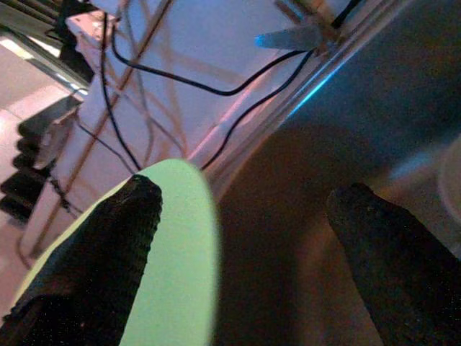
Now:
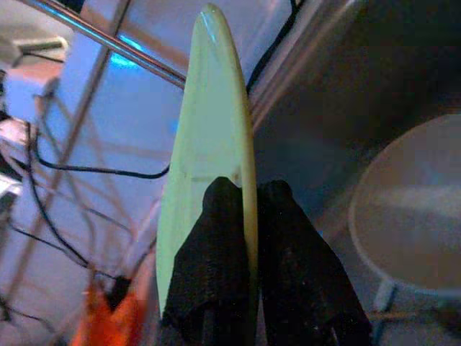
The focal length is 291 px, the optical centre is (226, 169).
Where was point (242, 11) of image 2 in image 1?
out of view
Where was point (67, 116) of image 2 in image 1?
[146, 15]
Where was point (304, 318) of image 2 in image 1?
on the gripper
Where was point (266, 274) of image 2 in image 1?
on the gripper
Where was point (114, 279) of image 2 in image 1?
hidden
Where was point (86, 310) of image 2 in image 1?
hidden
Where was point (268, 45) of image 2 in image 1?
out of view
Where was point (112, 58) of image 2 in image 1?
out of view
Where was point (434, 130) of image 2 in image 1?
out of view
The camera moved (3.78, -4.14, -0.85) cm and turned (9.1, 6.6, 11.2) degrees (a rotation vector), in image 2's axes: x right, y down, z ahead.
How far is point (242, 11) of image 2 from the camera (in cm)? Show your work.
Match in image 1: out of view, so can't triangulate
Estimated depth ≈ 37.1 cm
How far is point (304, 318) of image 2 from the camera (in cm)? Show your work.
Match in image 1: it moves with the camera, so can't triangulate
Estimated depth ≈ 5.8 cm
